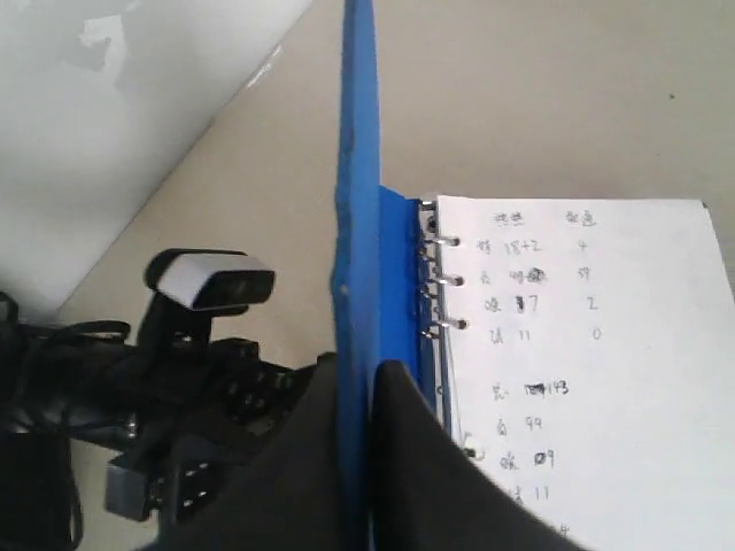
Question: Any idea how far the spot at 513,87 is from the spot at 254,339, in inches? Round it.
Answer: Straight line: 12 inches.

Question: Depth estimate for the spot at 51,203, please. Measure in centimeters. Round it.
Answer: I'd estimate 63 centimeters.

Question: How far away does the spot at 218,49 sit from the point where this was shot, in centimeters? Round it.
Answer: Around 67 centimeters.

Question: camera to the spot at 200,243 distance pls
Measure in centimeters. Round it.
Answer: It's roughly 61 centimeters from the lens.

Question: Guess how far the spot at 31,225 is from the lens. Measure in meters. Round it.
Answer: It's about 0.63 meters away.

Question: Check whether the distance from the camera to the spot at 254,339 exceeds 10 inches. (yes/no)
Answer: yes

